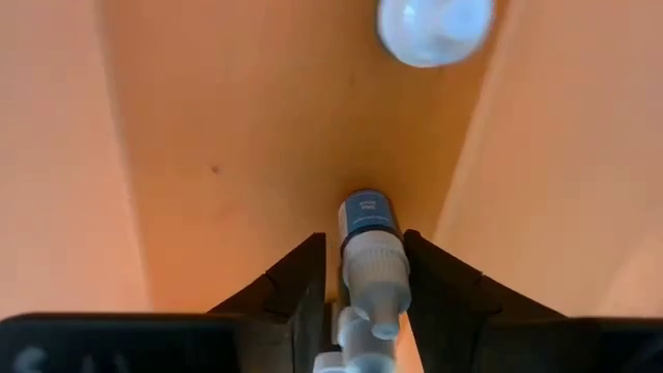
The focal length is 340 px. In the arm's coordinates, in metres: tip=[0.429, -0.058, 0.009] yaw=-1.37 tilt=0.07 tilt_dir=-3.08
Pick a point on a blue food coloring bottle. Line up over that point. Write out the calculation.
Blue food coloring bottle: pixel (365, 224)
Spot straight below the gripper: (365, 248)
Error right in the picture ≈ -0.002 m
Error up in the picture ≈ 0.016 m
Picture right, in the arm's axes = (cos(yaw), sin(yaw)) = (cos(-1.37), sin(-1.37)) = (0.199, -0.980)
Picture up, in the arm's axes = (-sin(yaw), cos(yaw)) = (0.980, 0.199)
Move = error right × picture right + error up × picture up = -0.002 × (0.199, -0.980) + 0.016 × (0.980, 0.199) = (0.015, 0.005) m
Goal = tip + move = (0.429, -0.058) + (0.015, 0.005) = (0.444, -0.053) m
Length of the move = √(0.015² + 0.005²) = 0.016 m
Already lined up (within 0.02 m)? 0.016 < 0.02, so yes
